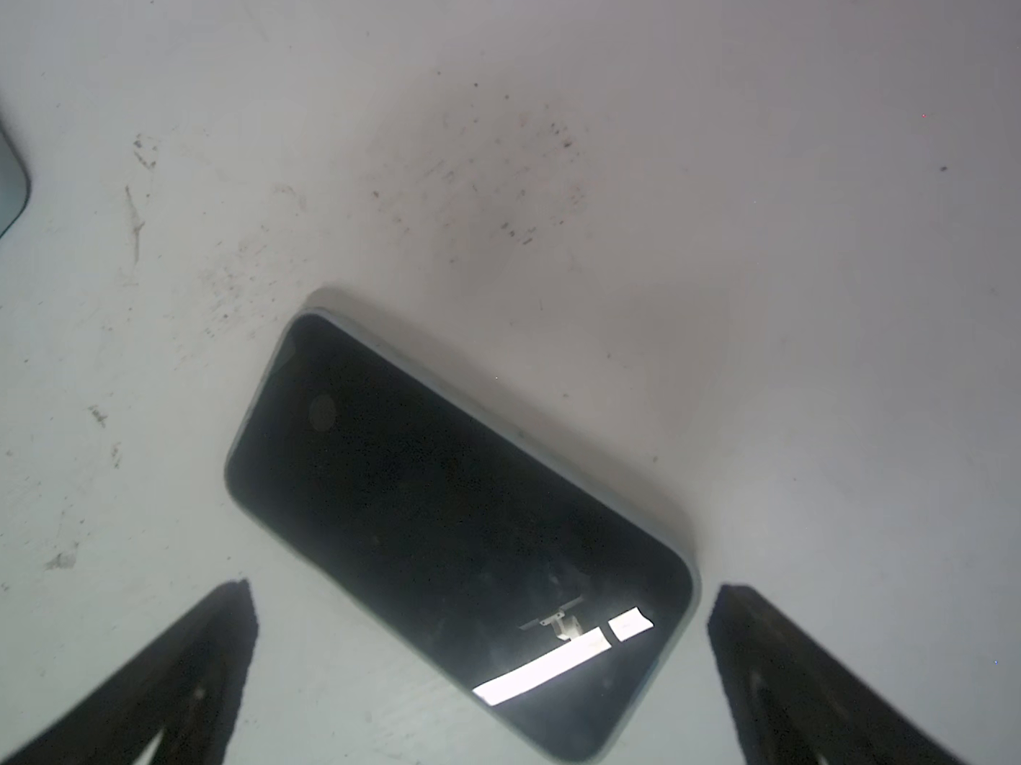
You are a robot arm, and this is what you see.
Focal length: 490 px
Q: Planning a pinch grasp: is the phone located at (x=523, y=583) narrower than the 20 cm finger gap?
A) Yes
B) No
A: A) Yes
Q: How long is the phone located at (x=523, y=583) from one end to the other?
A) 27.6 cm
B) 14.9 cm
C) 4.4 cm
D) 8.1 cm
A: B) 14.9 cm
